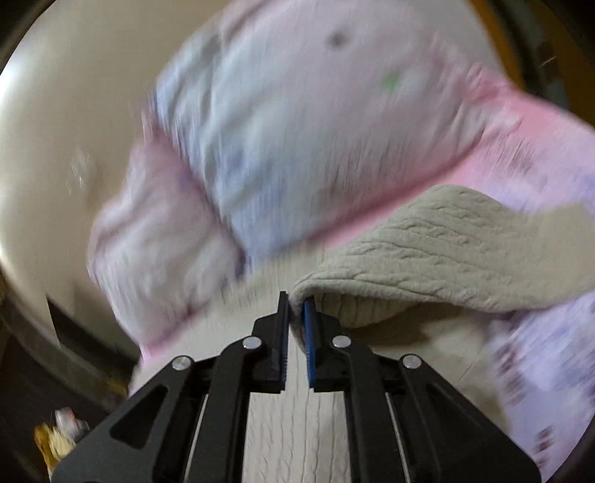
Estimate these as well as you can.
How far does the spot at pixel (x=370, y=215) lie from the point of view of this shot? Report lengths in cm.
27.8 centimeters
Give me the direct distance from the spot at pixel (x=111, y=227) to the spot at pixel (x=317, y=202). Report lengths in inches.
15.4 inches
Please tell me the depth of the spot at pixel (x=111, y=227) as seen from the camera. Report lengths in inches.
13.2 inches
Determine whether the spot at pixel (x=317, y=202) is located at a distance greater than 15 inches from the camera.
nope
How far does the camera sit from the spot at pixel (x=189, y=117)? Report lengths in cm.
25.7 centimeters
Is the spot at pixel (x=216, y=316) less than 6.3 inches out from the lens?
nope
